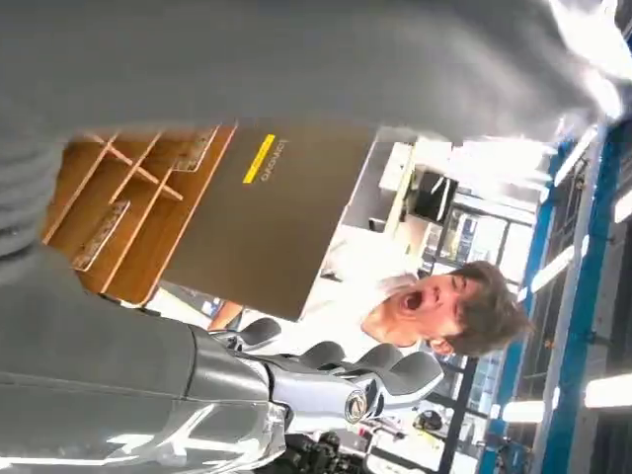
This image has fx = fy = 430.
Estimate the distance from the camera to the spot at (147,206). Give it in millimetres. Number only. 339
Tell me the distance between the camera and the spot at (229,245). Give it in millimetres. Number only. 489
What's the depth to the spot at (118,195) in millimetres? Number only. 335
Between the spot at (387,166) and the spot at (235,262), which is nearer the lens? spot at (235,262)
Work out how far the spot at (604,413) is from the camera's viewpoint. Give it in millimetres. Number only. 3003
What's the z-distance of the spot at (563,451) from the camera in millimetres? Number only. 3158
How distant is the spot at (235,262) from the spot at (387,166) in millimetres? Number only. 2660
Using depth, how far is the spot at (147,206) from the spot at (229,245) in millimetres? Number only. 157
